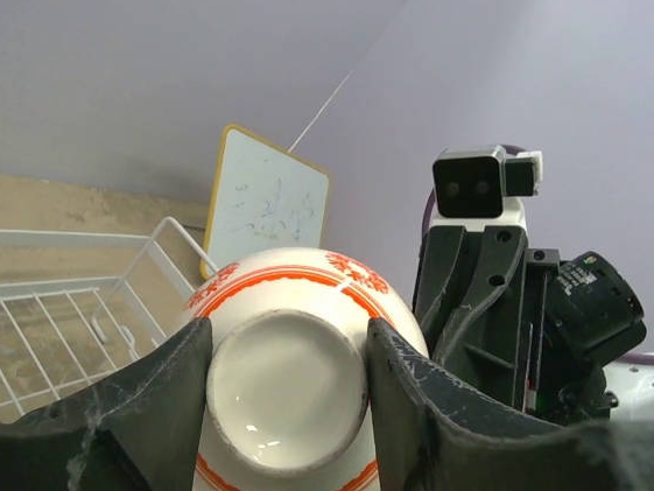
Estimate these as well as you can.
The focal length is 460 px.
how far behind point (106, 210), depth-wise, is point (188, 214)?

166mm.

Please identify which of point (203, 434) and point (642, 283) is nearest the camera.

Point (203, 434).

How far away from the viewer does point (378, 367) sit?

123mm.

